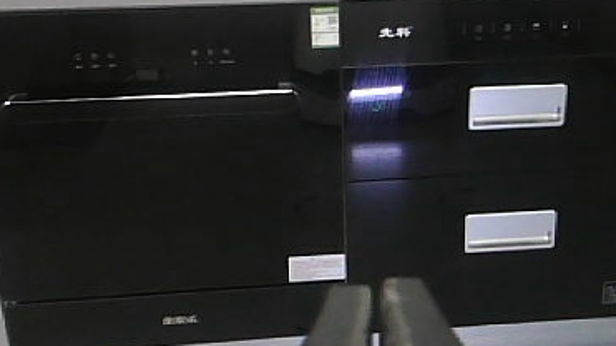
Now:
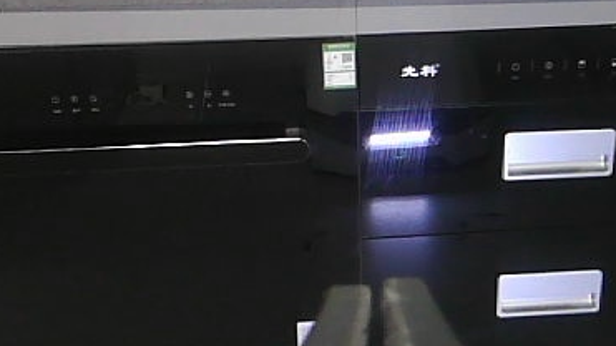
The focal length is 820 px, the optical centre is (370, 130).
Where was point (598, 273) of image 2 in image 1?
[553, 213]
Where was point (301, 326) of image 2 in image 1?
[292, 261]
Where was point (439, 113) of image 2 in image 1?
[411, 70]
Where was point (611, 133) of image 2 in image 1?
[563, 88]
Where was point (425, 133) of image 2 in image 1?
[399, 88]
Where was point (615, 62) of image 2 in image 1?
[565, 24]
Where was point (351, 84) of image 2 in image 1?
[335, 43]
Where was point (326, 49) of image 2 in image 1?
[313, 12]
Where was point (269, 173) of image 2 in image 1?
[264, 123]
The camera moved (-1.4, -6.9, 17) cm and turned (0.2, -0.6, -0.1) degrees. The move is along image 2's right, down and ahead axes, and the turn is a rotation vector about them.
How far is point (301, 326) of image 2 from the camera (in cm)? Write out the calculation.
In image 1: (292, 261)
Lens distortion: small
With the camera's turn undone = (292, 261) rotated by (-0.2, 0.6, 0.1) degrees = (300, 264)
Shift in y = 264 - 326 = -62 px
Pixels from centre = 264 - 130 = 134 px
Depth = (focal length × move down - pixels from centre × move ahead) / shift = (820 × (-6.9) - 134 × 17) / (-62) = (-5658 - 2278) / (-62) = -7936 / (-62) = 128.0 cm
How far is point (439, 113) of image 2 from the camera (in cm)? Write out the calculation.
In image 1: (411, 70)
Lens distortion: small
With the camera's turn undone = (411, 70) rotated by (-0.2, 0.6, 0.1) degrees = (420, 73)
Shift in y = 73 - 113 = -40 px
Pixels from centre = 73 - 130 = -57 px
Depth = (focal length × move down - pixels from centre × move ahead) / shift = (820 × (-6.9) - (-57) × 17) / (-40) = (-5658 - (-969)) / (-40) = -4689 / (-40) = 117.2 cm
